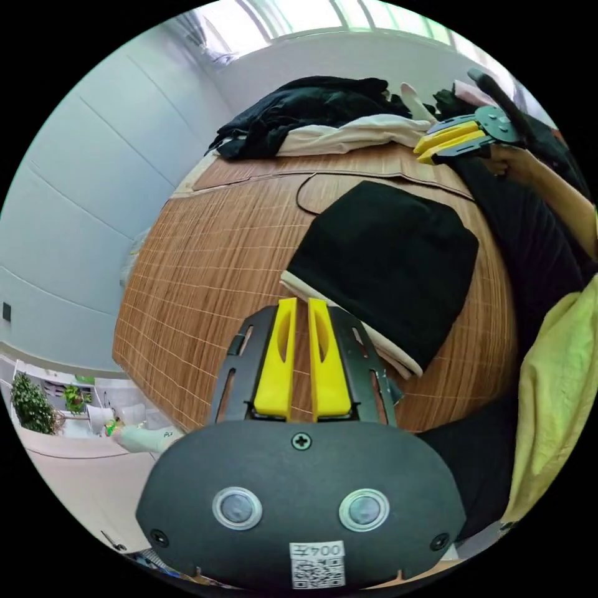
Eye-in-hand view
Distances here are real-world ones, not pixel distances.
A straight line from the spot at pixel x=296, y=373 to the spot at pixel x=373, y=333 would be 161 mm long.
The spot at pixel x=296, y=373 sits 317 mm from the camera.
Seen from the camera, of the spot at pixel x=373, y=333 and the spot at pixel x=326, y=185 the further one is the spot at pixel x=326, y=185.
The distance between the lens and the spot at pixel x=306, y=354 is 323 mm.
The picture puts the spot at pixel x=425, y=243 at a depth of 274 mm.
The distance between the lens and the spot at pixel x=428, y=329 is 250 mm.
